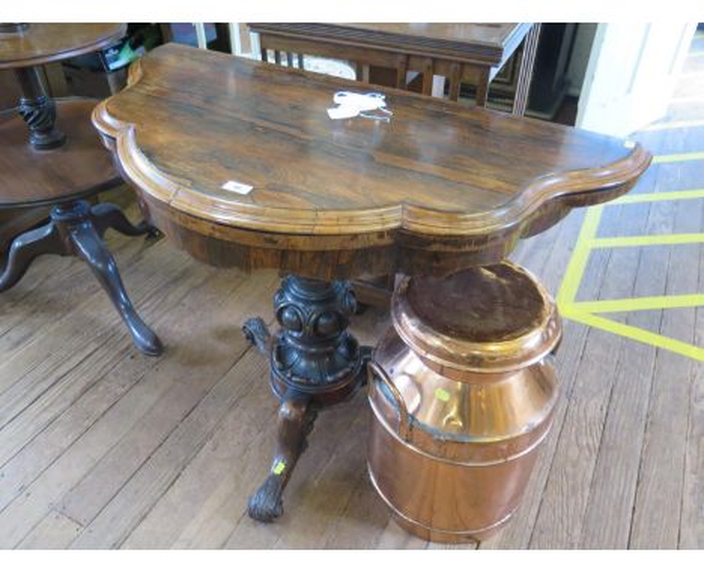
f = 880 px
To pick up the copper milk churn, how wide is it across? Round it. 0.3 metres.
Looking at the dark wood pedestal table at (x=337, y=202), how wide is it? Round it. 0.9 metres.
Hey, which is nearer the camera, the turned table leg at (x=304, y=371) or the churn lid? The churn lid.
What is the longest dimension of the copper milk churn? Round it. 0.5 metres.
